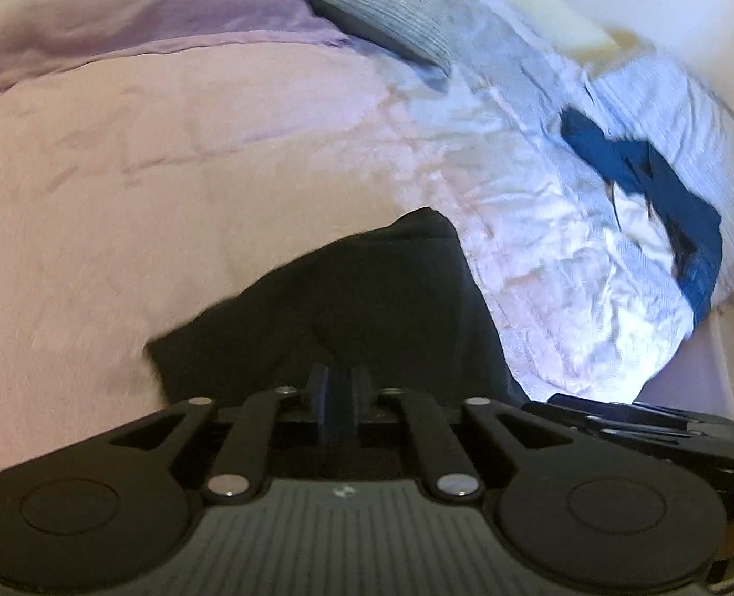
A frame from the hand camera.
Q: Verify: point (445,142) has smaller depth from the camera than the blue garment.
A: Yes
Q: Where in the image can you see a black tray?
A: I can't tell, because I don't see any black tray.
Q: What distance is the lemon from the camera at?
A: I don't see the lemon anywhere in the frame.
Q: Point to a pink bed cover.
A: (140,164)
